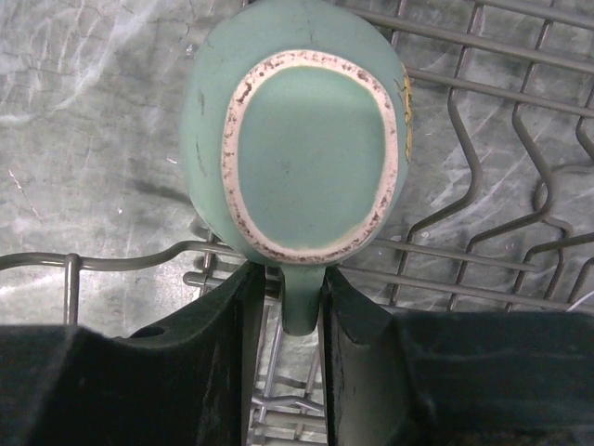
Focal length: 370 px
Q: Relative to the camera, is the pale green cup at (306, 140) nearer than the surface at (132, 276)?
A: Yes
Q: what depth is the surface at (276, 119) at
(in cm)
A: 8.3 centimeters
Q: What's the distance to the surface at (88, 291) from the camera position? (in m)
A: 0.167 meters
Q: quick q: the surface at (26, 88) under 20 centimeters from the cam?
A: Yes
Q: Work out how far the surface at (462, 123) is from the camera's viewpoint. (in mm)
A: 154 millimeters
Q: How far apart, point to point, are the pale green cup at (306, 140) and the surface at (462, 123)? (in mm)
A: 99 millimeters
